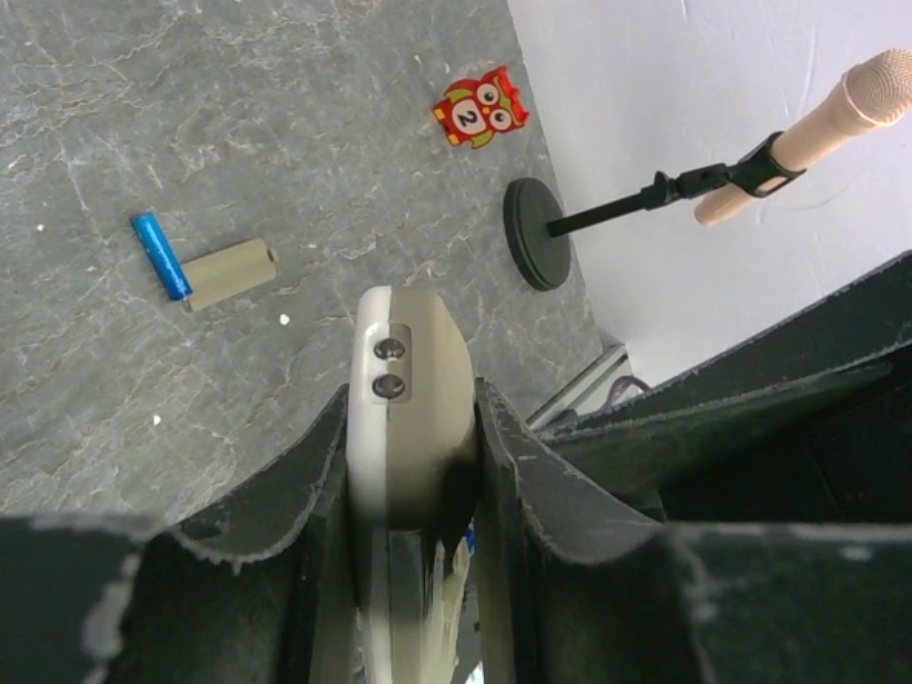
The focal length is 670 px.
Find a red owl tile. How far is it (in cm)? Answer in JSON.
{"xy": [479, 113], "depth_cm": 54.4}
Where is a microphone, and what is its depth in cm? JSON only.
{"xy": [878, 90], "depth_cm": 44.5}
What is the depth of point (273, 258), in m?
0.37
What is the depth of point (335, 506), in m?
0.09
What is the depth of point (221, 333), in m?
0.34
